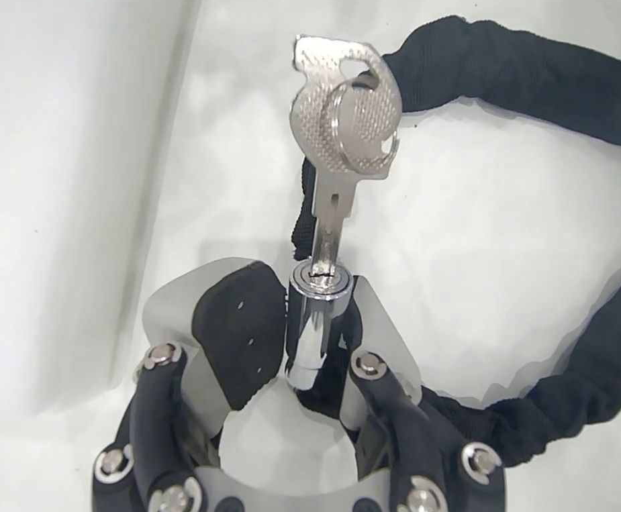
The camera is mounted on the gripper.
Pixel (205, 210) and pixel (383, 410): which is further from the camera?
Pixel (205, 210).
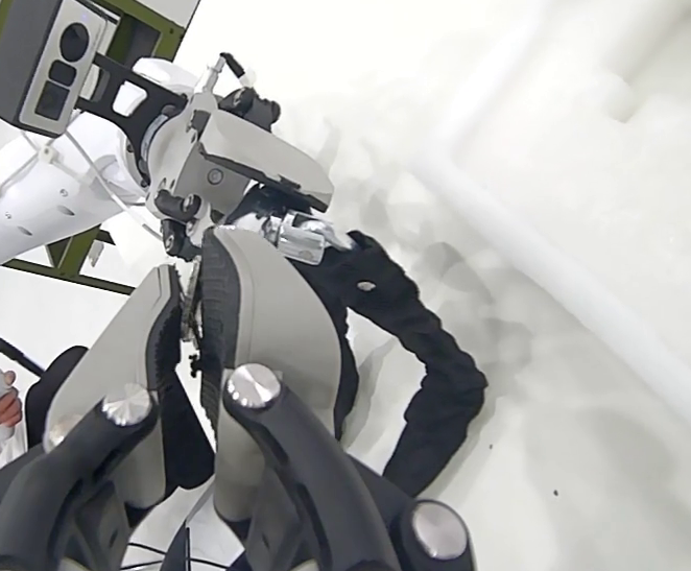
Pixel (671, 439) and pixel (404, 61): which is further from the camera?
Pixel (404, 61).
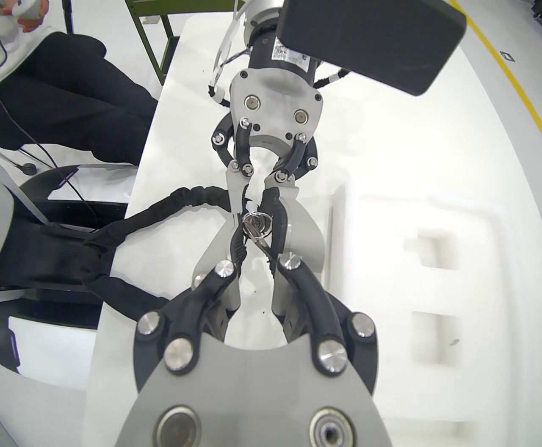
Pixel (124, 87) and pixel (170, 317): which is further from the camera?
Pixel (124, 87).
